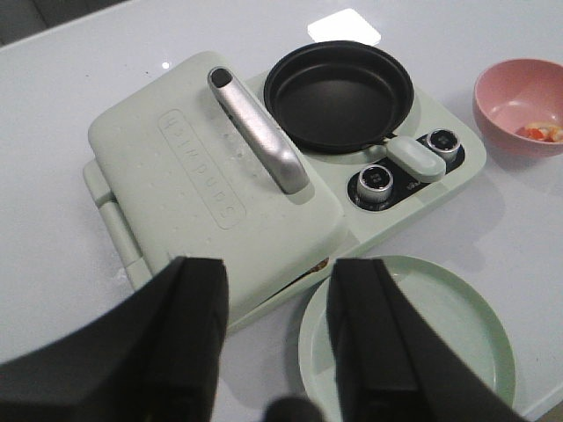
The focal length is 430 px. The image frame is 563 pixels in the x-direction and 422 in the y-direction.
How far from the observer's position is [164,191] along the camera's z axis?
0.384m

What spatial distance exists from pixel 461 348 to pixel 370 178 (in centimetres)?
17.1

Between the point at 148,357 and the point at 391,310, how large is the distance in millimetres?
51

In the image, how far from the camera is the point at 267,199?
0.360 m

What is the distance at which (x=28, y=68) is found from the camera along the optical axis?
2.141ft

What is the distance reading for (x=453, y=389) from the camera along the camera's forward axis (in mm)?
73

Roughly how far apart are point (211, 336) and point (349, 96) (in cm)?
45.0

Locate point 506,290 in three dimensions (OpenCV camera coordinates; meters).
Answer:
(0.218, 0.095, 0.426)

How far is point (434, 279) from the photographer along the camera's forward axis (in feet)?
1.385

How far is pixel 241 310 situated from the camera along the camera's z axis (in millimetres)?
349

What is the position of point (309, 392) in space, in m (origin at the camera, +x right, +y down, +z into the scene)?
(0.023, 0.165, 0.362)

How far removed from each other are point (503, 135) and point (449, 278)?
0.170 metres

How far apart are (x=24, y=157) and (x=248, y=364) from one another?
0.391 m

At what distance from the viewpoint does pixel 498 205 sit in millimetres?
479

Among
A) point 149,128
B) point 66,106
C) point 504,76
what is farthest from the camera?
point 66,106

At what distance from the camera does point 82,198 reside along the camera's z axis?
0.515 meters

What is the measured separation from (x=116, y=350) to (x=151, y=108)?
1.256 feet

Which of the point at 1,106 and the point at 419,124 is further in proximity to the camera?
the point at 1,106

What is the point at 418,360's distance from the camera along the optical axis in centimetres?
8.0

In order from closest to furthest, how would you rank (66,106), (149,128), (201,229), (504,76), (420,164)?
(201,229), (420,164), (149,128), (504,76), (66,106)

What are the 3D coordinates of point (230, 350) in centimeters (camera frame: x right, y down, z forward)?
(-4.7, 14.6, 40.5)

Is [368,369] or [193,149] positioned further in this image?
[193,149]

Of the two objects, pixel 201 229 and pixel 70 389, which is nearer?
pixel 70 389
